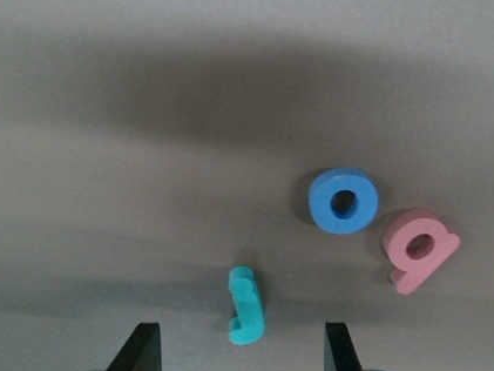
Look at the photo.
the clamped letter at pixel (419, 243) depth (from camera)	18.0 cm
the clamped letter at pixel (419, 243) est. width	2.4 cm
